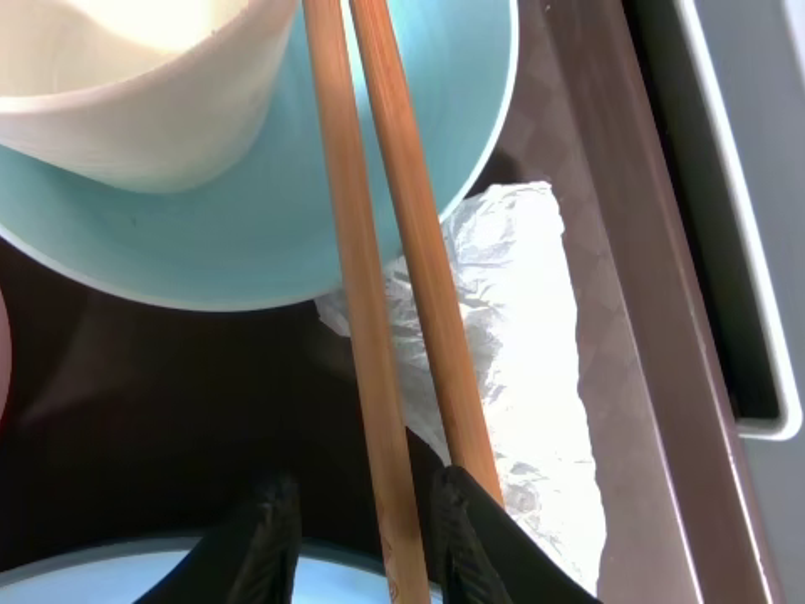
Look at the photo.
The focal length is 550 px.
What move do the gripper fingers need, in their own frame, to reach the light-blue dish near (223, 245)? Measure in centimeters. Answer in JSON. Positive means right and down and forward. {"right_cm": -3.4, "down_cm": -2.5, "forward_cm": 5.9}
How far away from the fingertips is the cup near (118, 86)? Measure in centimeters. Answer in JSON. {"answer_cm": 7.2}
